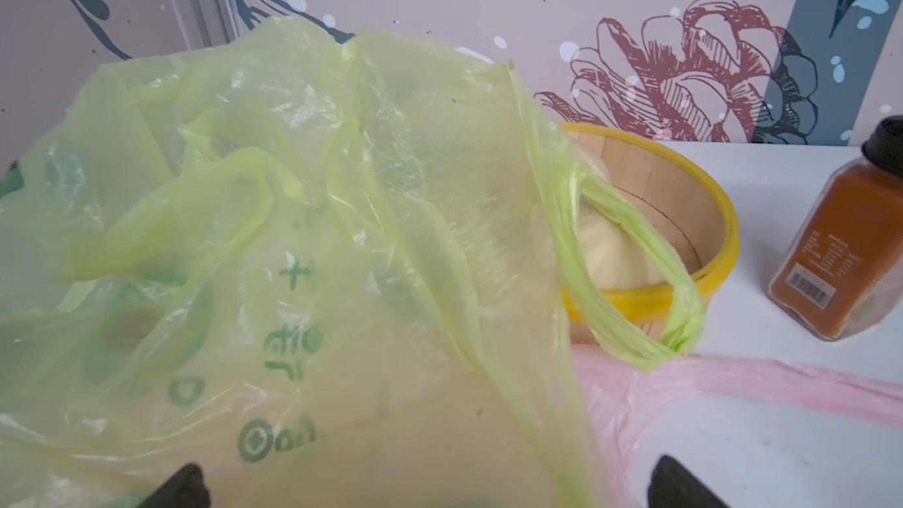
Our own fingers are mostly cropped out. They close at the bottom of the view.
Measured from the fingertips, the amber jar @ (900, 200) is 10 in away.
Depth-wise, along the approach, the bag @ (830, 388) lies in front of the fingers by 4 in.
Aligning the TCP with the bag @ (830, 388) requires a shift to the right.
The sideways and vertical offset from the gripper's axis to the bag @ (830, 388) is 8 in to the right and 3 in down.
